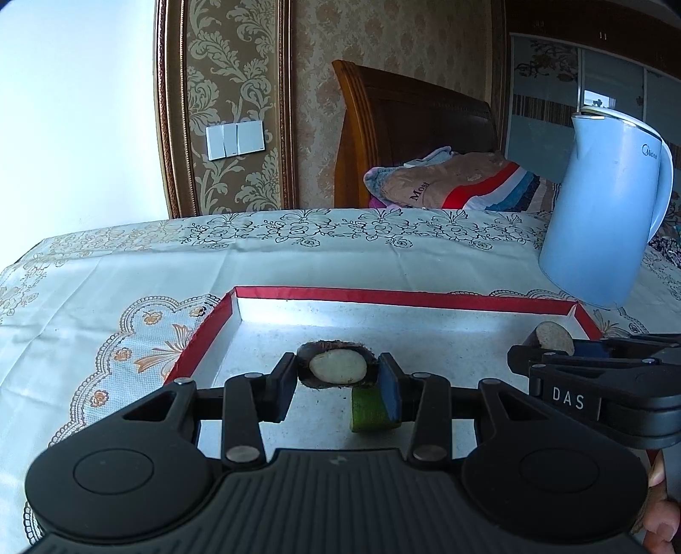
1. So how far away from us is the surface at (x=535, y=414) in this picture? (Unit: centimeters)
7.0 cm
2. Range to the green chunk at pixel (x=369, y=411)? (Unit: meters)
0.167 m
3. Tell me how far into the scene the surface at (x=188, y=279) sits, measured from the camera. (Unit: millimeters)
334 mm
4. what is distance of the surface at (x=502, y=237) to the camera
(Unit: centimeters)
45.0 cm
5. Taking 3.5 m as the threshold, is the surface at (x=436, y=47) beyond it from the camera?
no
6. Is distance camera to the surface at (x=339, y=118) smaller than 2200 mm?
yes
